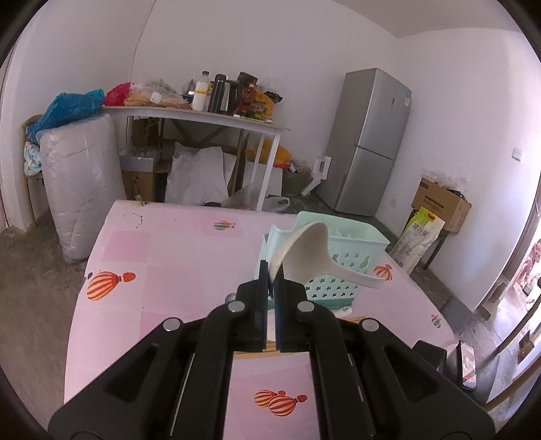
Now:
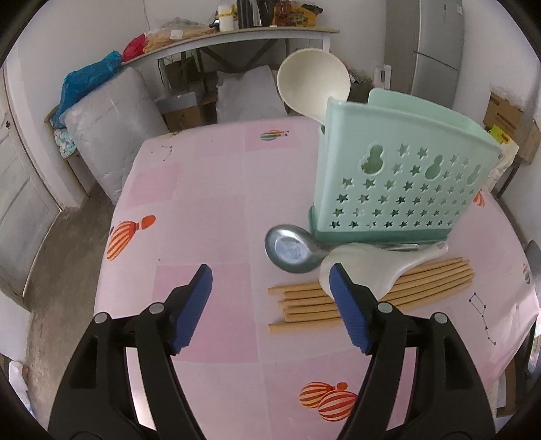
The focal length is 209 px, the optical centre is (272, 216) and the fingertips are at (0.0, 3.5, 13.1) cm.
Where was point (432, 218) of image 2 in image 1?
[336, 291]
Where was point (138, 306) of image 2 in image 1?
[126, 338]
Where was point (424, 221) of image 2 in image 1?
[329, 294]
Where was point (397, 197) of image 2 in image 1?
[308, 279]
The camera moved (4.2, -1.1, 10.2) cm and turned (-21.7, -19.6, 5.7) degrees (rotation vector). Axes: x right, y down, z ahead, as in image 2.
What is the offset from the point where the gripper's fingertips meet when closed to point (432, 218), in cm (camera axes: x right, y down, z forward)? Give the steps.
Match in image 1: (336, 291)
Lens distortion: too large to triangulate
Depth by eye ≈ 16.1 cm
Right of the camera ≈ 15.8 cm
Down from the camera ≈ 0.2 cm
Offset = (right, down, depth) - fingertips = (15.8, 0.2, 16.1) - (0.0, 3.5, 13.1) = (15.8, -3.3, 3.0) cm
Between the fingers? no
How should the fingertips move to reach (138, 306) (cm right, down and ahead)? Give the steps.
Match in image 1: (126, 338)
Lens distortion: too large to triangulate
Depth by eye ≈ 15.8 cm
Right of the camera ≈ -13.0 cm
Down from the camera ≈ 8.7 cm
Offset = (right, down, depth) - fingertips = (-13.0, 8.7, 15.8) - (0.0, 3.5, 13.1) = (-13.0, 5.2, 2.7) cm
Between the fingers? no
